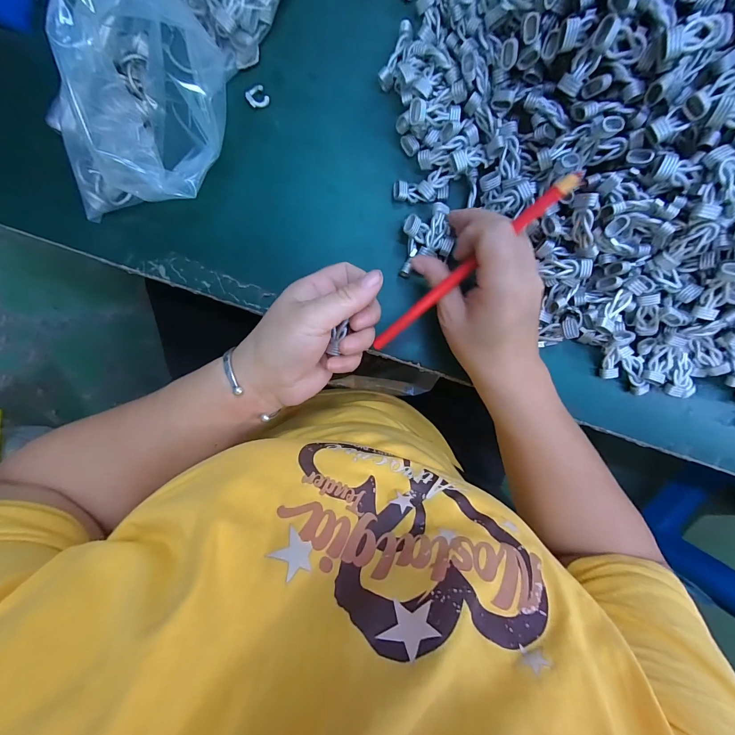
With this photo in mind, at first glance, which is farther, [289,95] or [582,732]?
[289,95]

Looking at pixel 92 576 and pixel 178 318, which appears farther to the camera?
pixel 178 318

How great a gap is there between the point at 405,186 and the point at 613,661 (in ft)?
1.024

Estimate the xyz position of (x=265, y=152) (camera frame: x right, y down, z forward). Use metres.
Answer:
(-0.081, -0.170, 0.266)

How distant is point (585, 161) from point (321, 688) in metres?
0.343

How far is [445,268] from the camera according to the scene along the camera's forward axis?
248mm

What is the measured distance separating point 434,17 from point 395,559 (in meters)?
0.374

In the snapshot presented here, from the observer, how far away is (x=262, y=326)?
0.722ft

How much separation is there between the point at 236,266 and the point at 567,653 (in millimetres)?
313

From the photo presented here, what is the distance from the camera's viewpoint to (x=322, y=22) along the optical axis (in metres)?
0.257

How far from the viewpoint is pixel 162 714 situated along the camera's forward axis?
0.099 meters

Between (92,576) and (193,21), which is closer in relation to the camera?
(92,576)

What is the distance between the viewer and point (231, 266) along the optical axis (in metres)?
0.277

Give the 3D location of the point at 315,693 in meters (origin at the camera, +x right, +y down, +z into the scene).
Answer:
(-0.018, 0.116, 0.120)

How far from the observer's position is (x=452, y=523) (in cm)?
20.2

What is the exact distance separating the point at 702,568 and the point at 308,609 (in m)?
1.168

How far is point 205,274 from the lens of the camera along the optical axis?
277mm

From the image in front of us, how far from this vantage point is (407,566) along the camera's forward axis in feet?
0.564

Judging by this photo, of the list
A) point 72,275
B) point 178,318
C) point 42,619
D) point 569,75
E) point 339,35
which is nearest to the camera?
point 42,619

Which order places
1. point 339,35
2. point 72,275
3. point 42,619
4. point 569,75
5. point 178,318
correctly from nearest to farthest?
point 42,619 < point 569,75 < point 339,35 < point 178,318 < point 72,275

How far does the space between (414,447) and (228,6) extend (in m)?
0.354

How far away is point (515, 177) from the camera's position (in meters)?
0.257

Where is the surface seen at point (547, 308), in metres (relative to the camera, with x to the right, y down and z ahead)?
(0.150, -0.049, 0.281)
